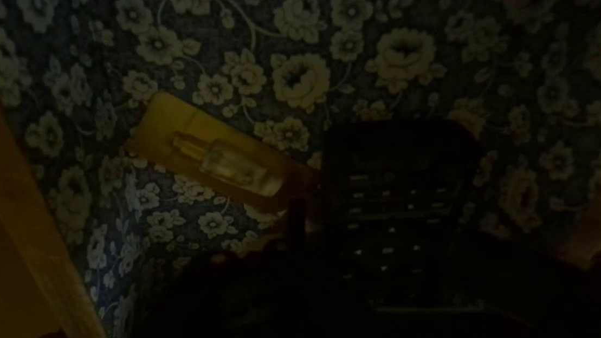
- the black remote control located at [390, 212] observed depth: 15.4 centimetres.
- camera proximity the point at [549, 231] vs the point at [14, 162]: The point at [14, 162].
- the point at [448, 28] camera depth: 12.9 centimetres.
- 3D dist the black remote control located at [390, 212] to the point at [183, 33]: 9.8 centimetres.
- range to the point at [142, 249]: 17.9 centimetres.
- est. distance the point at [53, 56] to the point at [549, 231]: 15.2 centimetres.
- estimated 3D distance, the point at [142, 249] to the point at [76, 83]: 8.8 centimetres.
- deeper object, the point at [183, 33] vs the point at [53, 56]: The point at [183, 33].
